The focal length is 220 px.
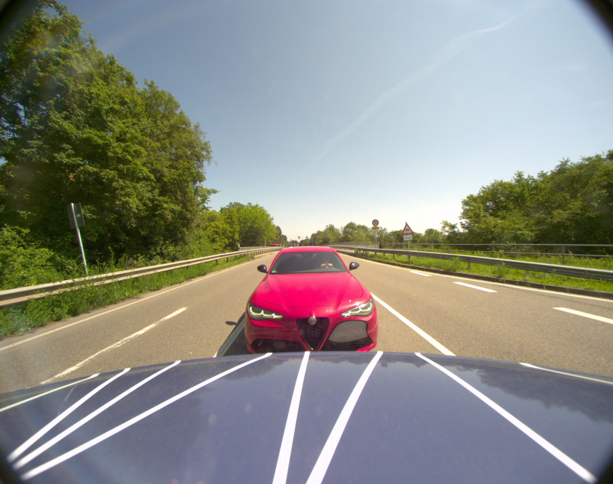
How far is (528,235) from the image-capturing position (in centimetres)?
1870

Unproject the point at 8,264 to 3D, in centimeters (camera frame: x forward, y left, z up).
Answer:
(557, 773, -52)

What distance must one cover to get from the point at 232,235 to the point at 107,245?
46241mm

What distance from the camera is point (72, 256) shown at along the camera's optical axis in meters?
8.29

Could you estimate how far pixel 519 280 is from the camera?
23.4 ft

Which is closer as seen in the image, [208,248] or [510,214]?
[208,248]

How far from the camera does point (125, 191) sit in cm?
869

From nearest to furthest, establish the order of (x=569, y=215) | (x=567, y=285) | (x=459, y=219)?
(x=567, y=285), (x=569, y=215), (x=459, y=219)

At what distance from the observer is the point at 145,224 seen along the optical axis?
11532 mm

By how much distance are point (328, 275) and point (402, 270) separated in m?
9.47

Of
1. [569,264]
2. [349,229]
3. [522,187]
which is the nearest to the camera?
[569,264]

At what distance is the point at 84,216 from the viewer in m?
10.9

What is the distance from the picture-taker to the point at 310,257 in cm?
451

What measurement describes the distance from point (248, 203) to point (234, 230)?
63.0ft

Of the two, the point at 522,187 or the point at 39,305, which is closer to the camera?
the point at 39,305

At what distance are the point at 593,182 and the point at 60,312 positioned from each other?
1162 inches

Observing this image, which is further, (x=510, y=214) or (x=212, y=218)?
(x=212, y=218)

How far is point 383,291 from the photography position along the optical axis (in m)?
7.02

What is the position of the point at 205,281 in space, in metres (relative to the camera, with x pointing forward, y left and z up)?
(9.91, 4.72, -1.71)

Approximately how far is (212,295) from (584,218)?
23950 mm

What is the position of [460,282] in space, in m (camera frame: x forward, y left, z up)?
(8.26, -5.87, -1.44)

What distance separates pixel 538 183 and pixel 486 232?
1477 cm

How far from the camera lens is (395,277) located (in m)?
9.65
